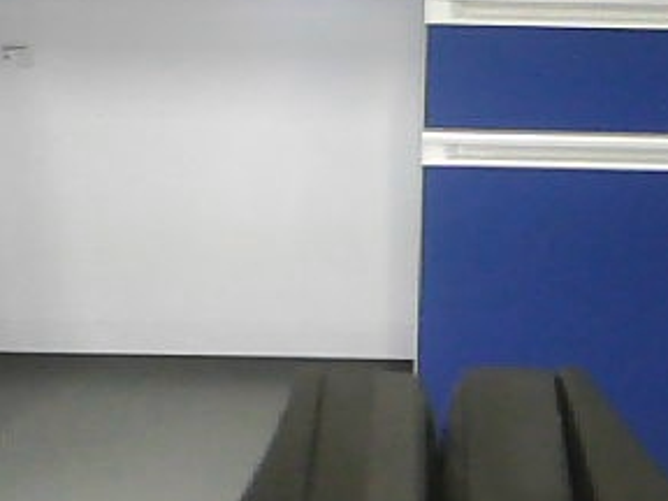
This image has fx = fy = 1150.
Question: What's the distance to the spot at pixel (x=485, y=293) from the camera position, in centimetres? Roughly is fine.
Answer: I'd estimate 121 cm.

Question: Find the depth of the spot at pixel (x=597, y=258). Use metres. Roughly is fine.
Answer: Approximately 1.17 m.

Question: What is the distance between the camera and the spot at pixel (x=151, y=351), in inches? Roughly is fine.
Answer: About 68 in.

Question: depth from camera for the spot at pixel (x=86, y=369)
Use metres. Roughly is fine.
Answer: Roughly 1.73 m from the viewpoint.

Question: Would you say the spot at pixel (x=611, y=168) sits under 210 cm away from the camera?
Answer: Yes

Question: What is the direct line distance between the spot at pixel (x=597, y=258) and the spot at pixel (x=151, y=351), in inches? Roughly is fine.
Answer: Best guess: 31 in.

